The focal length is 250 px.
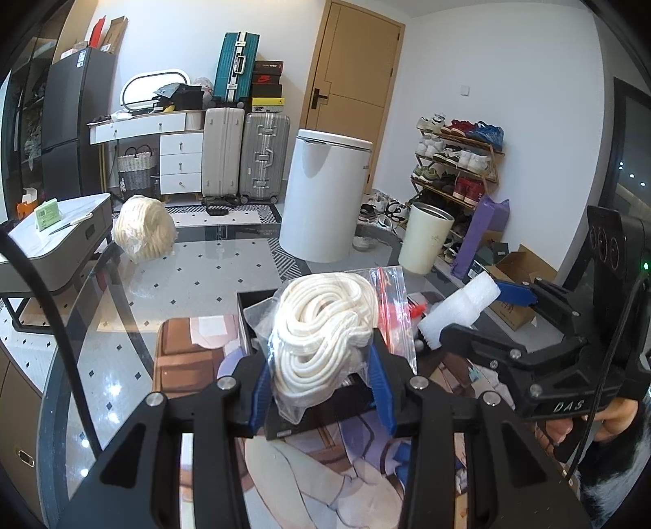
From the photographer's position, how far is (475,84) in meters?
1.268

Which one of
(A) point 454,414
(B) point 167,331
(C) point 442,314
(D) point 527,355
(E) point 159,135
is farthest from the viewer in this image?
(E) point 159,135

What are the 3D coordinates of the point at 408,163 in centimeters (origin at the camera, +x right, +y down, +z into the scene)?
(81.1, -103.3, 216.7)

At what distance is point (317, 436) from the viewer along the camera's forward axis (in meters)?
0.188

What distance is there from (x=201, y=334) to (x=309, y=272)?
0.693 feet

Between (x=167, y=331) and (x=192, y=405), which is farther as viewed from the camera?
(x=167, y=331)

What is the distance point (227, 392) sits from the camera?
71 millimetres

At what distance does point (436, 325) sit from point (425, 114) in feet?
7.844

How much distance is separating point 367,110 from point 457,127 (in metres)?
1.205

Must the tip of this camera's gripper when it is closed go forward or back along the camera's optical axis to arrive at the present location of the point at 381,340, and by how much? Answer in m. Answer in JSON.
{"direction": "back", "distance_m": 0.025}

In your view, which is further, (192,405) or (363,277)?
(363,277)

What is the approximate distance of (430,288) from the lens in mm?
438

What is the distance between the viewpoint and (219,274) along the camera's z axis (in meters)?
0.367

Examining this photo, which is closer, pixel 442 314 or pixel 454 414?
pixel 454 414

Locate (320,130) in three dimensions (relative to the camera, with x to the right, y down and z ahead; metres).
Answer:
(-0.035, -1.392, 2.215)

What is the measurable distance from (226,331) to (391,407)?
24.7cm

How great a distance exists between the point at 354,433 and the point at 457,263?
60.73 inches

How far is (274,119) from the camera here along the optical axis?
5.220 feet

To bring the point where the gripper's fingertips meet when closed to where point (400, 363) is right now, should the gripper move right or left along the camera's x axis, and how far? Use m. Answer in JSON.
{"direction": "right", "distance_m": 0.030}

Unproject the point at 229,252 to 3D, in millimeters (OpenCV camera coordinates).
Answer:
(-170, -32, 426)

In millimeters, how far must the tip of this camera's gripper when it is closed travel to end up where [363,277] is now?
48

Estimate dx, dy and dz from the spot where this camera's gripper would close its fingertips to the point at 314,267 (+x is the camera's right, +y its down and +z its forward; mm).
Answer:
(-17, -41, 310)

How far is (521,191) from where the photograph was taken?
3.897 ft

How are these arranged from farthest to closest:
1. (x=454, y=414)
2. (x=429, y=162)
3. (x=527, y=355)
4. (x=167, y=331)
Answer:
(x=429, y=162)
(x=167, y=331)
(x=527, y=355)
(x=454, y=414)

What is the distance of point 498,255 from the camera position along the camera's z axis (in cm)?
122.2

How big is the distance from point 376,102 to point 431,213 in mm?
2416

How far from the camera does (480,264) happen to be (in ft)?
4.189
